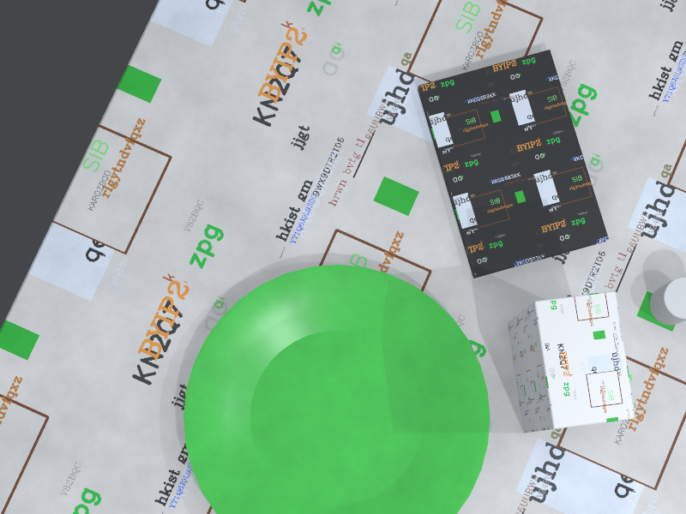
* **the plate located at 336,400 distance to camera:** 46.8 in
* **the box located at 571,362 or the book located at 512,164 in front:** the box
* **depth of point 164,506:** 46.4 in
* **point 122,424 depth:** 46.8 in
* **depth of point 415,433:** 46.6 in
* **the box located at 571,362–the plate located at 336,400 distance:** 9.5 in
